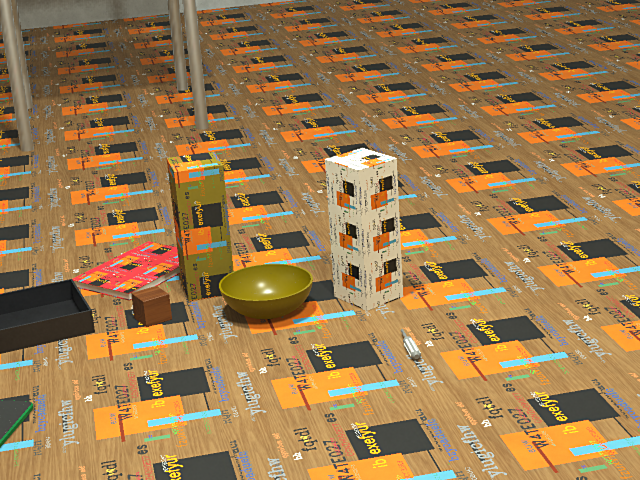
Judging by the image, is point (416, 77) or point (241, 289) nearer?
point (241, 289)

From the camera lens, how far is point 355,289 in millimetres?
1778

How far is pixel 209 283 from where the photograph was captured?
184.4 cm

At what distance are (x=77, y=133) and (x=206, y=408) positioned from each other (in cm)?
137.4

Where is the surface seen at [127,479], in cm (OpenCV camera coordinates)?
(-21.5, 26.8, 139.0)

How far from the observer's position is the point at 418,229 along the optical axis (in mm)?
2062

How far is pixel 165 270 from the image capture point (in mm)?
1936

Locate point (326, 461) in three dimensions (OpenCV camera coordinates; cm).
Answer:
(0.7, 24.9, 139.7)

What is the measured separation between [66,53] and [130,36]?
246 mm

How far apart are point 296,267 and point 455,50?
160.9cm

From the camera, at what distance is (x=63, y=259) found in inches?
80.49

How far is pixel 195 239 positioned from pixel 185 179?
0.093 m

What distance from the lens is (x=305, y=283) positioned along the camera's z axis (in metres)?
1.804

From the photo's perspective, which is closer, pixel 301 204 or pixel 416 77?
pixel 301 204

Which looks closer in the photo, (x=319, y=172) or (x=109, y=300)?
(x=109, y=300)

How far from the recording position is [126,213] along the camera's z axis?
88.13 inches

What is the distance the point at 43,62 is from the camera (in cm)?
349.9

